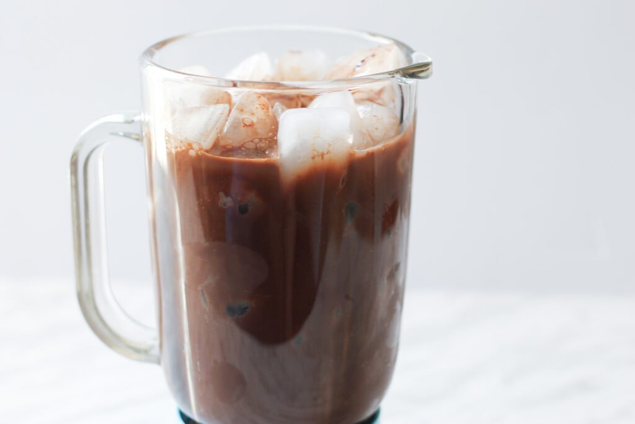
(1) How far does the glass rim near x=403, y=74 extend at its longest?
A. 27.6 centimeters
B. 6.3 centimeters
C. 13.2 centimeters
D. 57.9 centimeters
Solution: C.
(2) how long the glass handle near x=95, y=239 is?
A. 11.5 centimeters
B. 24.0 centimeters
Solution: A.
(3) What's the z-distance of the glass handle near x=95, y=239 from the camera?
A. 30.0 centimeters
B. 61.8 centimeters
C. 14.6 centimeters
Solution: B.
